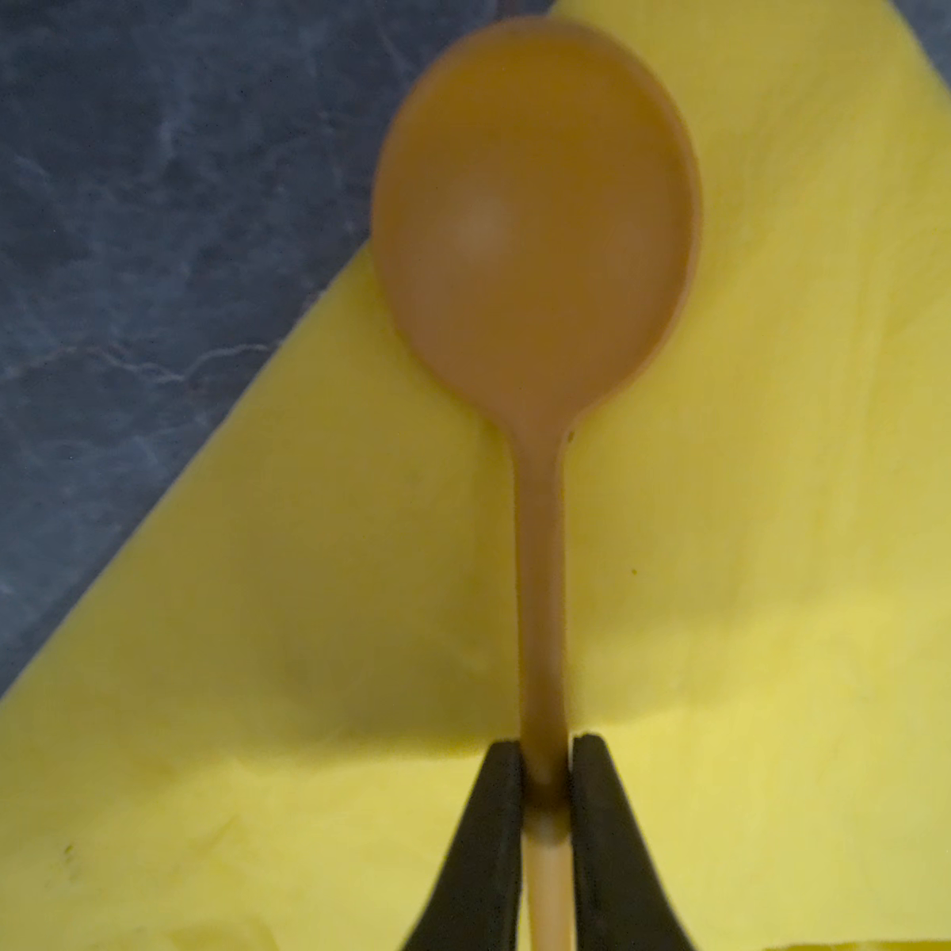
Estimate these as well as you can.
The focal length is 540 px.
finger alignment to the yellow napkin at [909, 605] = right by 7.4 cm and up by 1.8 cm
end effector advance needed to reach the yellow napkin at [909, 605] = 2.0 cm
